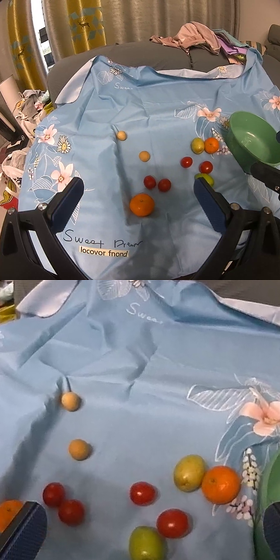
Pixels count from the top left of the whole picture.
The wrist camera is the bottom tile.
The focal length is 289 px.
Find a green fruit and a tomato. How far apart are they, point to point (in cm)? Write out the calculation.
Green fruit: pixel (147, 547), depth ≈ 25.0 cm
Tomato: pixel (172, 523), depth ≈ 27.3 cm
Gap in the image plane ≈ 2.9 cm
Depth gap = 27.3 − 25.0 = 2.3 cm
Total distance = √(gap in the image plane² + depth gap²) = √(2.9² + 2.3²) = 3.7 cm
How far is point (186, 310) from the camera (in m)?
0.593
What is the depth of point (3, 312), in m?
0.697
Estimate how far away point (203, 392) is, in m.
0.403
